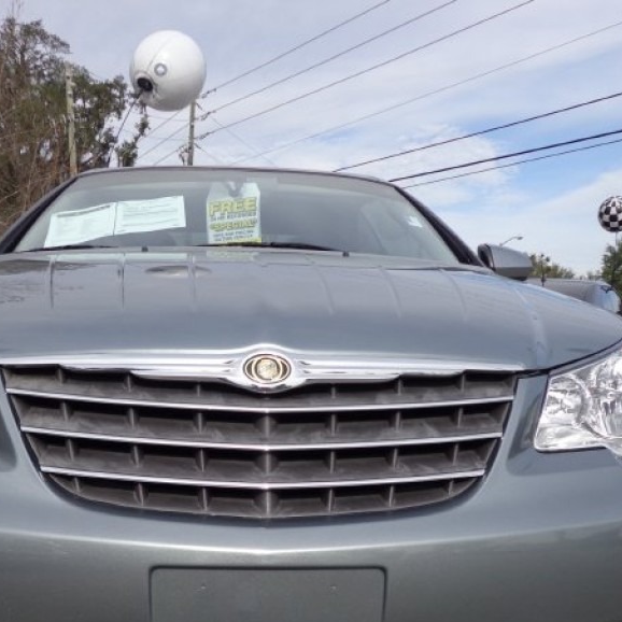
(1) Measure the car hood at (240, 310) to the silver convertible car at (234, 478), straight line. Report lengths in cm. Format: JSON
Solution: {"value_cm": 36.4}
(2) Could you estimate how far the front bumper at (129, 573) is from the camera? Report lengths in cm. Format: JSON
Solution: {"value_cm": 177.1}
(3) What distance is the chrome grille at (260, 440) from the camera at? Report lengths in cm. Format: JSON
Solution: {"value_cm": 188.0}
